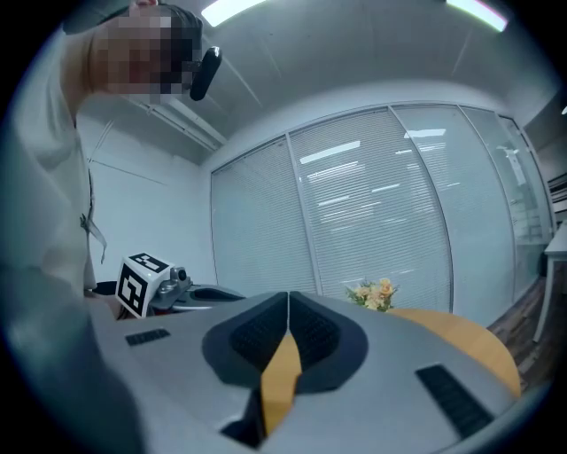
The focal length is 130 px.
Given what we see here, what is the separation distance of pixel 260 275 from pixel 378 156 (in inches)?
55.11

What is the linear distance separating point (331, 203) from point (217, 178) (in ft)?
4.34

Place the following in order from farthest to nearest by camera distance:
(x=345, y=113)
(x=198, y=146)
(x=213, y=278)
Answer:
1. (x=198, y=146)
2. (x=213, y=278)
3. (x=345, y=113)

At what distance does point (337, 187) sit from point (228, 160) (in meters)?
1.24

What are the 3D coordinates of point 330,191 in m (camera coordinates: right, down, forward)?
(0.352, -0.266, 0.997)

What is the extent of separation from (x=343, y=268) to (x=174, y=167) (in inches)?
82.66

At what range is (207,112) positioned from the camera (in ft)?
5.14

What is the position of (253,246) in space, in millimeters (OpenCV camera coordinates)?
(-283, 186, 1159)

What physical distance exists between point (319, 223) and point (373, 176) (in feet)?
1.85

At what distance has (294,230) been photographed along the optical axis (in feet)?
3.44

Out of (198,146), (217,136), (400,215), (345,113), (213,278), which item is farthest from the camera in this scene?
(198,146)

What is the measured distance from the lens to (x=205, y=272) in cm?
131.3

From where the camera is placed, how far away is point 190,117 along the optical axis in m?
1.01

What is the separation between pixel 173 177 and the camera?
1265 millimetres

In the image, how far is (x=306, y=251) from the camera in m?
1.00

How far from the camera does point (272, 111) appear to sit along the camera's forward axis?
51.42 inches

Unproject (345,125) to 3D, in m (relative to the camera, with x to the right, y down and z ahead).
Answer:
(0.547, -0.919, 1.008)

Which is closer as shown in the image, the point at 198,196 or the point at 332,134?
the point at 332,134

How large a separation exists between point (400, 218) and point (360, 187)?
1.242 ft

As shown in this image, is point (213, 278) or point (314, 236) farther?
point (213, 278)

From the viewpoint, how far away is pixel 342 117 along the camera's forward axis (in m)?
1.02

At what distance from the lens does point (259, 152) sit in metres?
1.29

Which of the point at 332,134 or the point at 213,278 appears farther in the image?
the point at 213,278
